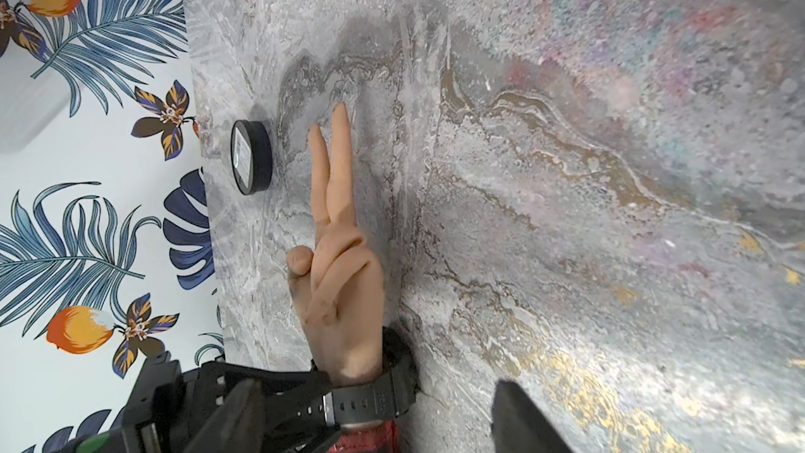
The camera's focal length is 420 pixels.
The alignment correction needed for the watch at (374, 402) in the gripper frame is 0.005 m left and 0.154 m down.
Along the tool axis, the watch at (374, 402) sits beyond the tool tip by 0.114 m.
